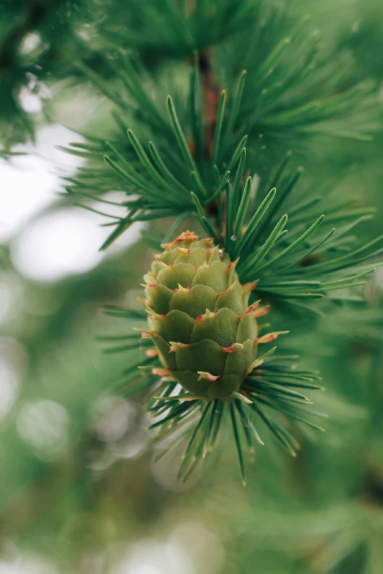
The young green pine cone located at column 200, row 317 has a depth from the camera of 11.8 cm.
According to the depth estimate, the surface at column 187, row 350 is 11.9 cm from the camera.
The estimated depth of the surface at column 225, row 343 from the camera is 12.0 cm.
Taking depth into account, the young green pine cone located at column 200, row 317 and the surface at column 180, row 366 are 1.0 cm apart.
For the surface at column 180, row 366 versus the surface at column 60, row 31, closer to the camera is the surface at column 180, row 366.
